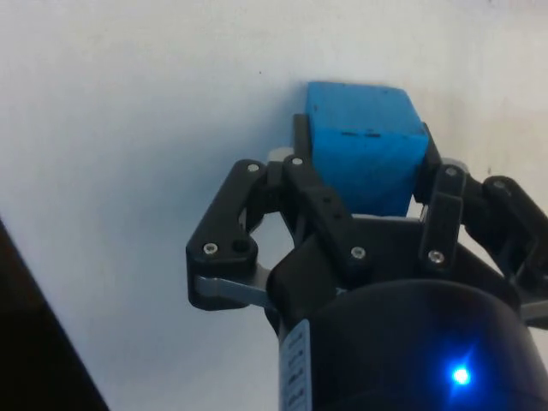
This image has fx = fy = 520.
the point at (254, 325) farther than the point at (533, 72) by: 0.111 metres
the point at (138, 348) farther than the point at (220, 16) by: 0.145 metres
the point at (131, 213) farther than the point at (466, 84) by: 0.045 metres
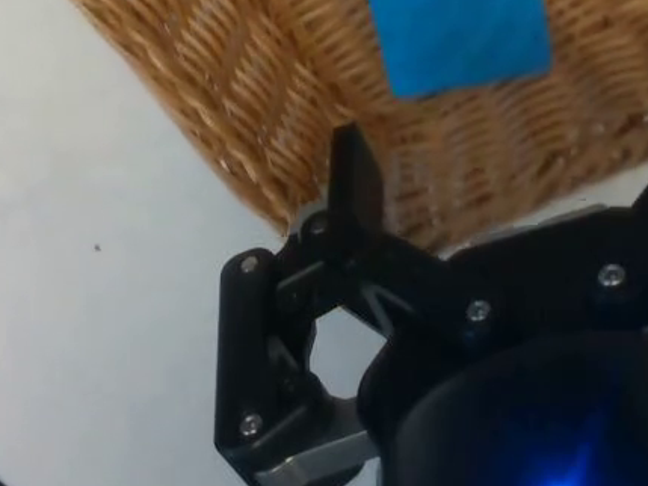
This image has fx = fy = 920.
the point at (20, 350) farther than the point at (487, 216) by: 0.158 metres
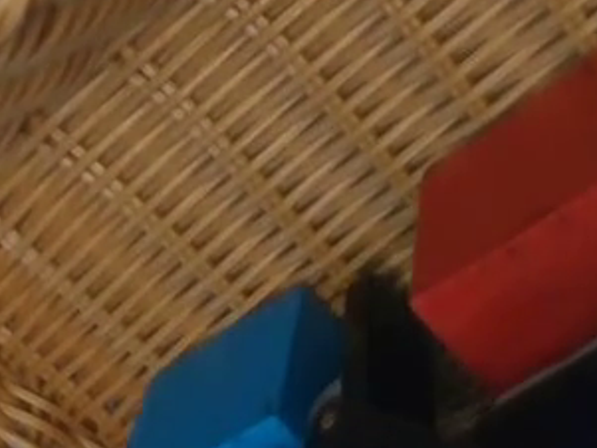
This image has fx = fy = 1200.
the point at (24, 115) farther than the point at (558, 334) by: 0.049 metres
